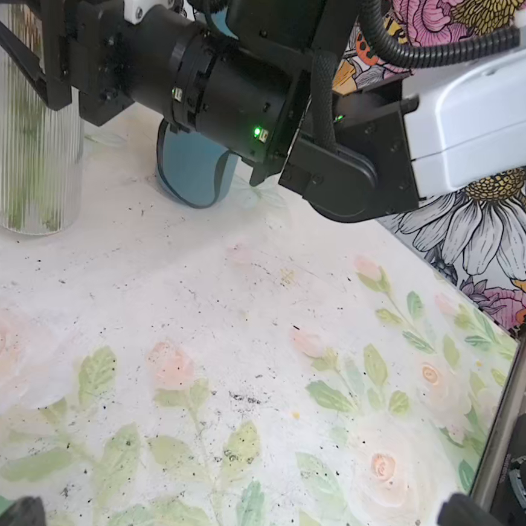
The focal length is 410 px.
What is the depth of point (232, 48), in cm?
23.9
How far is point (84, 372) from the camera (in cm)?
34.0
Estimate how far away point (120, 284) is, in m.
0.41
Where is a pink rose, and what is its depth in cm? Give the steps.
Pixel: (172, 365)
Edge pixels: (163, 342), (180, 388)
Size in pixels = sqrt((180 - 163)^2 + (388 - 342)^2) = 49 px
Actual size: about 4.4 cm
Depth = focal length * actual size / size in pixels = 410 * 4.4 / 49 = 36.8 cm
